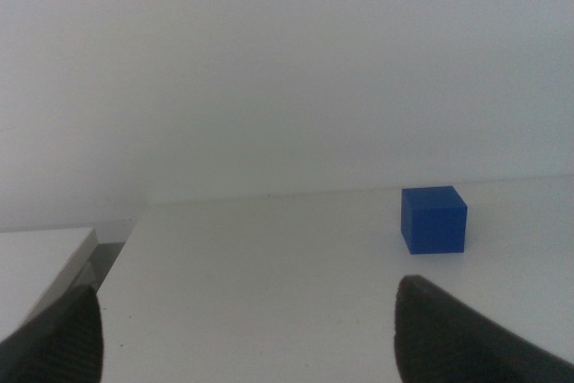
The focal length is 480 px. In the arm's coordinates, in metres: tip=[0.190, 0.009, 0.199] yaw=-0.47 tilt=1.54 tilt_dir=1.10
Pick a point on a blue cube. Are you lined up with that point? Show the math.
Blue cube: at (432, 206)
Going straight down, the gripper lands: below the image
Error right in the image ≈ 0.176 m
Error up in the image ≈ 0.322 m
Image right, in the arm's axes = (cos(yaw), sin(yaw)) = (cos(-0.47), sin(-0.47)) = (0.892, -0.453)
Image up, in the arm's axes = (-sin(yaw), cos(yaw)) = (0.453, 0.892)
Move = error right × image right + error up × image up = 0.176 × (0.892, -0.453) + 0.322 × (0.453, 0.892) = (0.303, 0.207) m
Target = tip + move = (0.190, 0.009) + (0.303, 0.207) = (0.493, 0.216) m
Length of the move = √(0.303² + 0.207²) = 0.367 m
Lined up (within 0.02 m)? 0.367 ≥ 0.02, so no
